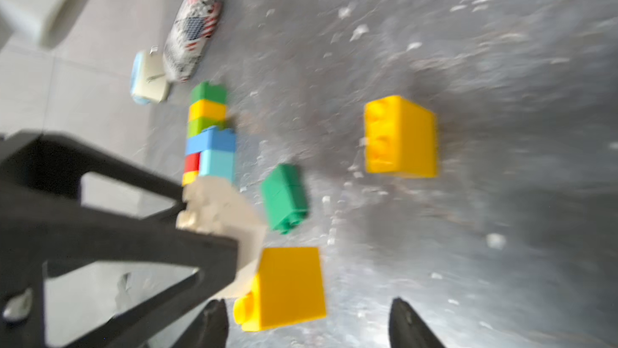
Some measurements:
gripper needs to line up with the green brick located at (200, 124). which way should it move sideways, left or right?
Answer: left
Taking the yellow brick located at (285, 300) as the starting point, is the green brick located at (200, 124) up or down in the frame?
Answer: up
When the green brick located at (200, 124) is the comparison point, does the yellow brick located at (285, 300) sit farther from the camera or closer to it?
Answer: closer
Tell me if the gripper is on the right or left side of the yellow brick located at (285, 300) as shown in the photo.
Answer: right
